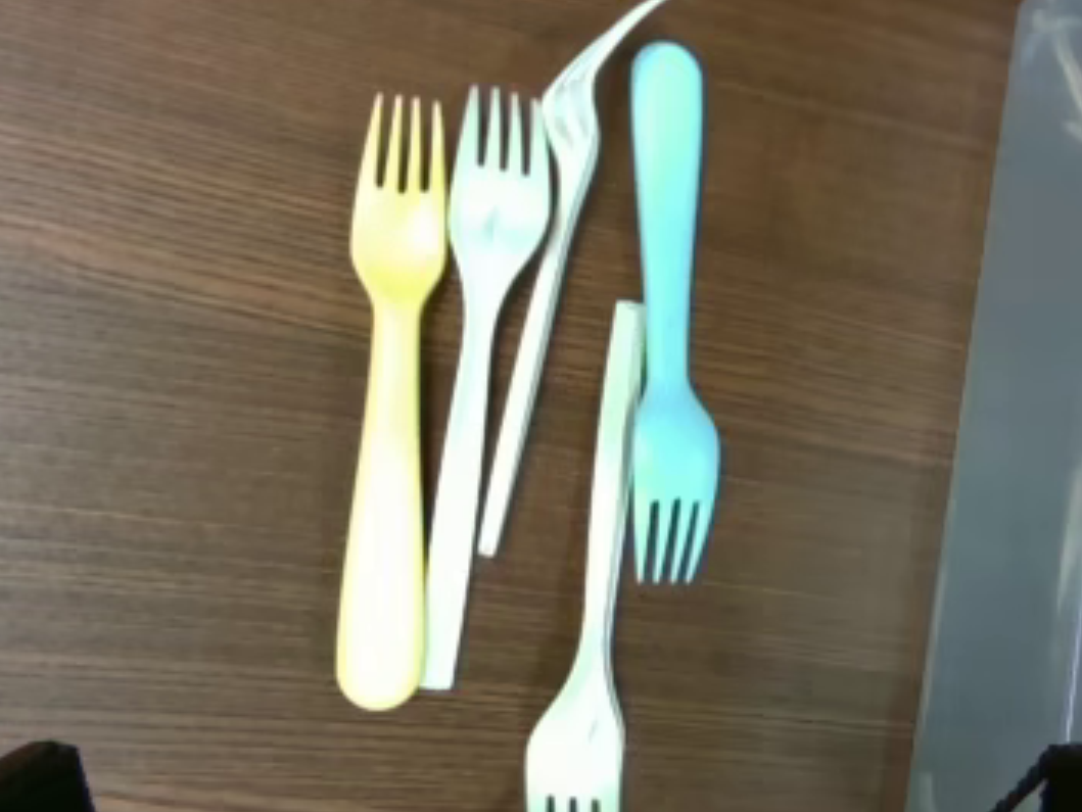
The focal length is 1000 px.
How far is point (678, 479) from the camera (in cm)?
27.3
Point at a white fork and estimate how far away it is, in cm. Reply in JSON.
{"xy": [577, 733], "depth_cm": 26.3}
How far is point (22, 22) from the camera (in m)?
0.254
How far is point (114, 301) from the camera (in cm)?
25.1
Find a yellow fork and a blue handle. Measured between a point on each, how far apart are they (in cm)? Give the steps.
Yellow fork: at (400, 194), depth ≈ 27.0 cm
Blue handle: at (666, 99), depth ≈ 29.1 cm
Gap across the image ≈ 8.2 cm
Depth gap = 29.1 − 27.0 = 2.1 cm
Straight-line distance = √(gap across the image² + depth gap²) = √(8.2² + 2.1²) = 8.5 cm
